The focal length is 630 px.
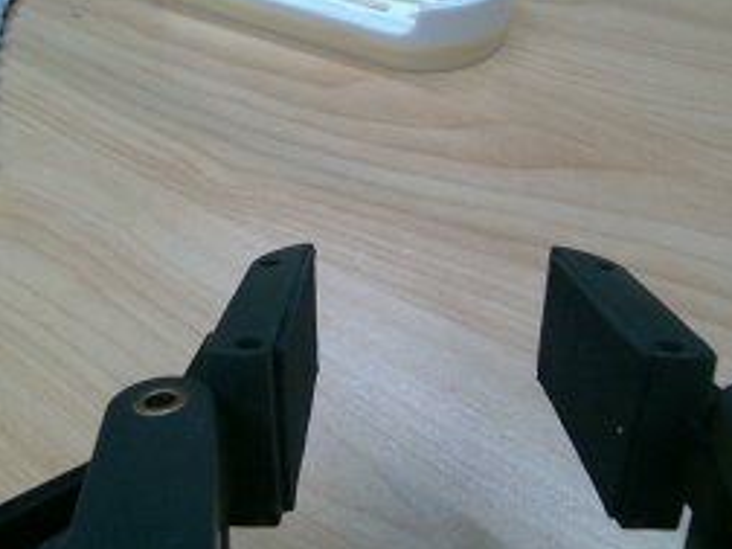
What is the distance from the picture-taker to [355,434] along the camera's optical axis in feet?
0.463

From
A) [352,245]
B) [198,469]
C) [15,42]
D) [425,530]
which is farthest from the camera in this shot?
[15,42]

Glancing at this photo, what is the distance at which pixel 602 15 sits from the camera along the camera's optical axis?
0.257 metres

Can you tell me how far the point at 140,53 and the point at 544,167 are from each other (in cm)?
16.3

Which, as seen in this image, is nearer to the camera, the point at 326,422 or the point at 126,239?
the point at 326,422

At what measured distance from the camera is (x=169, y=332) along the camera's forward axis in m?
0.161

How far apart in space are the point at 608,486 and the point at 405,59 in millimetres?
185

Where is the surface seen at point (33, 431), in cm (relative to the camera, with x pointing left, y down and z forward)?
(7.6, 3.6, 14.5)

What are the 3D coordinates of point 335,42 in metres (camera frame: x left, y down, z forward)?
(0.012, -0.089, 0.242)

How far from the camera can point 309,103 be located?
0.733 ft

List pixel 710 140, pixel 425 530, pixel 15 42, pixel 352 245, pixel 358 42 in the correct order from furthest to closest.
pixel 15 42, pixel 358 42, pixel 710 140, pixel 352 245, pixel 425 530

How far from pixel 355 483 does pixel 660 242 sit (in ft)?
0.354

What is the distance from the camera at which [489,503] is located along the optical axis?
13.0 centimetres

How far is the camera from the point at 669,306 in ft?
0.526

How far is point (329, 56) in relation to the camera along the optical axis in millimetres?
242

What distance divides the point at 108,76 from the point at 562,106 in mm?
168

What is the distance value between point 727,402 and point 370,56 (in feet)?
0.650

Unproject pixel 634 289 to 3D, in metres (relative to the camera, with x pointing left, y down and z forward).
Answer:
(-0.038, 0.002, 0.089)

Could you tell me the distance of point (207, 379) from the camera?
7.5cm

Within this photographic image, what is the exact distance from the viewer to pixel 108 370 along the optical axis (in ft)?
0.508

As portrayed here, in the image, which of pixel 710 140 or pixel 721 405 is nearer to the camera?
pixel 721 405

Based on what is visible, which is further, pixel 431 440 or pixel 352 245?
pixel 352 245

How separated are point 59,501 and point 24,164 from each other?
171 millimetres
